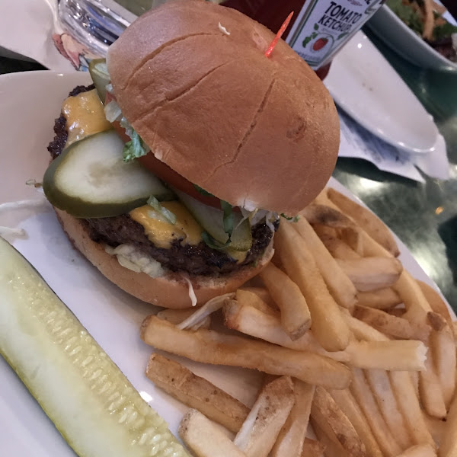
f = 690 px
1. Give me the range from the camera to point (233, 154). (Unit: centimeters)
It's roughly 28.2 centimeters from the lens.
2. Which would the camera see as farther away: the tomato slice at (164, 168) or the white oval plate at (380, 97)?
I'd go with the white oval plate.
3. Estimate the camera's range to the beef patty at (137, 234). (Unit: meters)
It's 0.301 meters away.
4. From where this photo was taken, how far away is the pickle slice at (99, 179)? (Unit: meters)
Roughly 0.301 meters from the viewpoint.
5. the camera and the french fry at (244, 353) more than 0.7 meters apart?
No.
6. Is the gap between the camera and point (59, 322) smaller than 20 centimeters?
No.
